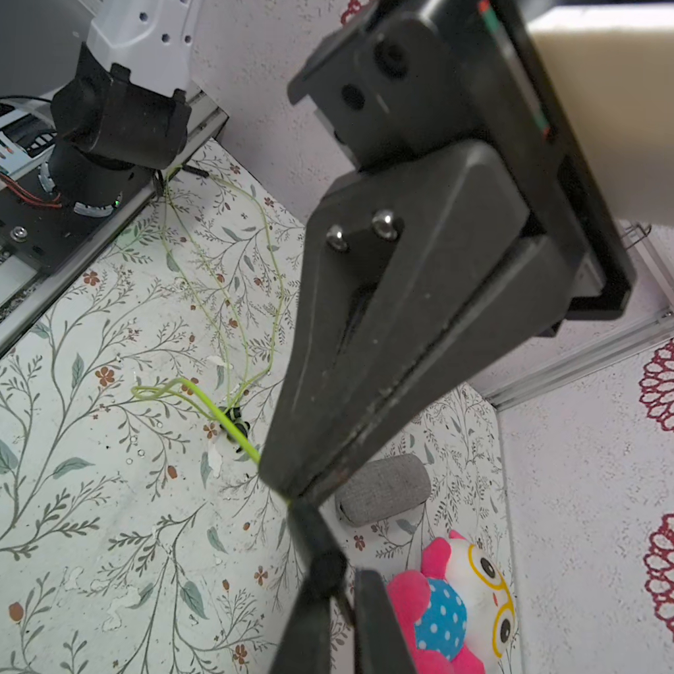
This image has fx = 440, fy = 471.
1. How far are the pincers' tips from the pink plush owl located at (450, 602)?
44 centimeters.
